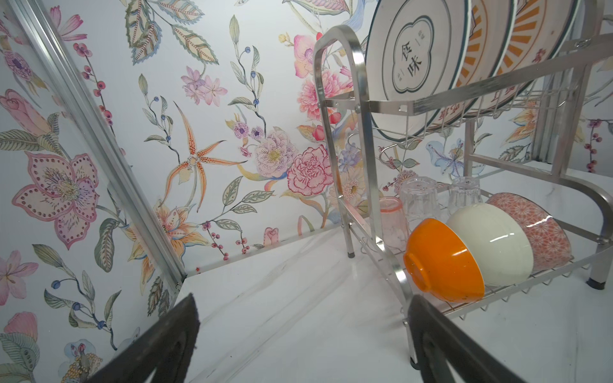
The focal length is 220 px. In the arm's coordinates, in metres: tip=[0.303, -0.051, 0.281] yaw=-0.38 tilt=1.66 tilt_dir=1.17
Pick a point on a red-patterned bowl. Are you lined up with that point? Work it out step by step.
Red-patterned bowl: pixel (548, 238)
Where the gripper would land, going straight down: below the picture
Error right in the picture ≈ 0.298 m
Error up in the picture ≈ 0.166 m
Picture right, in the arm's axes = (cos(yaw), sin(yaw)) = (cos(-0.38), sin(-0.38)) = (0.929, -0.371)
Picture up, in the arm's axes = (-sin(yaw), cos(yaw)) = (0.371, 0.929)
Move = error right * picture right + error up * picture up = 0.298 * (0.929, -0.371) + 0.166 * (0.371, 0.929) = (0.338, 0.044) m
New position = tip + move = (0.303, -0.051) + (0.338, 0.044) = (0.641, -0.007) m
Length of the move = sqrt(0.338^2 + 0.044^2) = 0.341 m
Lined up (within 0.02 m)? 0.341 >= 0.02, so no
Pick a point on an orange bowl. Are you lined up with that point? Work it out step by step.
Orange bowl: pixel (439, 261)
Where the gripper would land, going straight down: below the picture
Error right in the picture ≈ 0.153 m
Error up in the picture ≈ 0.158 m
Picture right, in the arm's axes = (cos(yaw), sin(yaw)) = (cos(-0.38), sin(-0.38)) = (0.929, -0.371)
Picture up, in the arm's axes = (-sin(yaw), cos(yaw)) = (0.371, 0.929)
Move = error right * picture right + error up * picture up = 0.153 * (0.929, -0.371) + 0.158 * (0.371, 0.929) = (0.201, 0.090) m
New position = tip + move = (0.303, -0.051) + (0.201, 0.090) = (0.504, 0.039) m
Length of the move = sqrt(0.201^2 + 0.090^2) = 0.220 m
Lined up (within 0.02 m)? 0.220 >= 0.02, so no
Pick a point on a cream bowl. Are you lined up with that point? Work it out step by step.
Cream bowl: pixel (490, 233)
Where the gripper would land, going straight down: below the picture
Error right in the picture ≈ 0.230 m
Error up in the picture ≈ 0.176 m
Picture right, in the arm's axes = (cos(yaw), sin(yaw)) = (cos(-0.38), sin(-0.38)) = (0.929, -0.371)
Picture up, in the arm's axes = (-sin(yaw), cos(yaw)) = (0.371, 0.929)
Move = error right * picture right + error up * picture up = 0.230 * (0.929, -0.371) + 0.176 * (0.371, 0.929) = (0.279, 0.078) m
New position = tip + move = (0.303, -0.051) + (0.279, 0.078) = (0.582, 0.027) m
Length of the move = sqrt(0.279^2 + 0.078^2) = 0.290 m
Lined up (within 0.02 m)? 0.290 >= 0.02, so no
